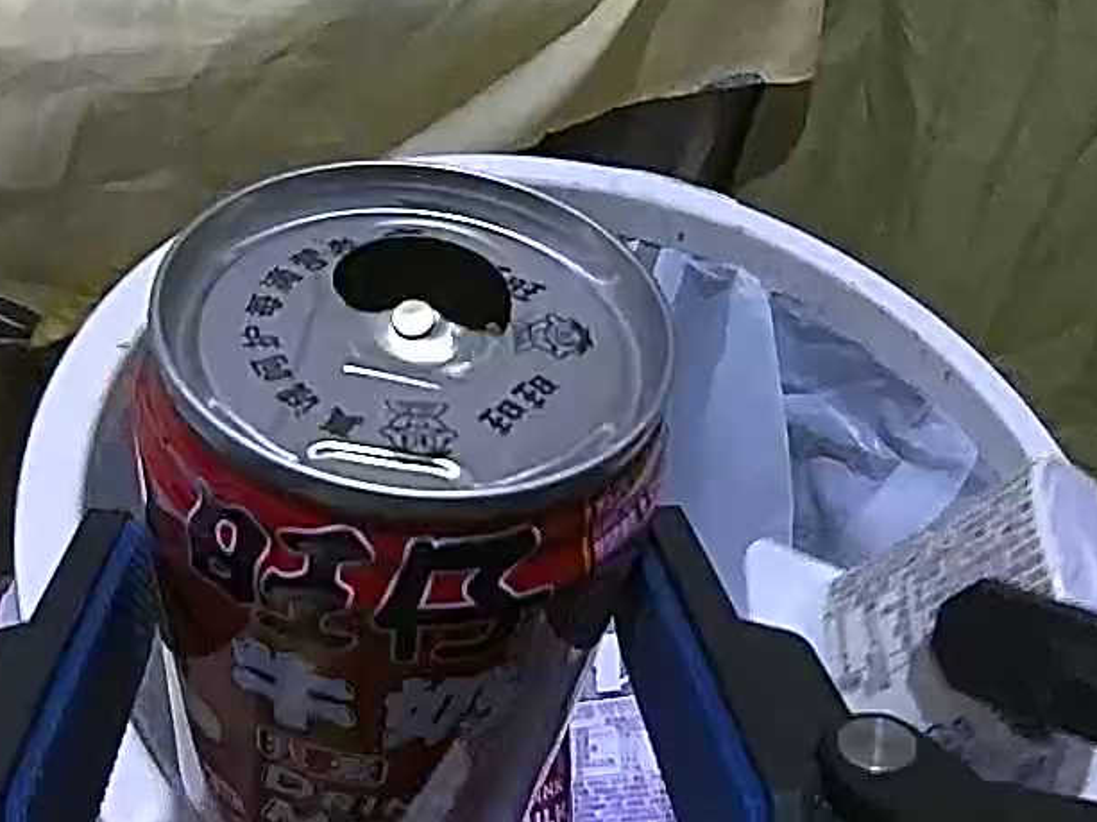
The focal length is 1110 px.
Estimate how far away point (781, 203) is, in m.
1.007
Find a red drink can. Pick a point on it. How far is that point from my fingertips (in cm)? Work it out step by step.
Where the fingertips would meet: at (389, 535), depth ≈ 13.1 cm
Red drink can: at (407, 376), depth ≈ 9.4 cm
Ahead = object depth − fingertip depth = 9.4 − 13.1 = -3.7 cm
Right of the fingertips ≈ 0.2 cm
Down from the fingertips ≈ -2.4 cm
Straight-line distance = √(ahead² + right² + down²) = √((-3.7)² + 0.2² + (-2.4)²) = 4.4 cm
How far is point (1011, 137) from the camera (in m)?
0.851
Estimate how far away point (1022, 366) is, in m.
0.901
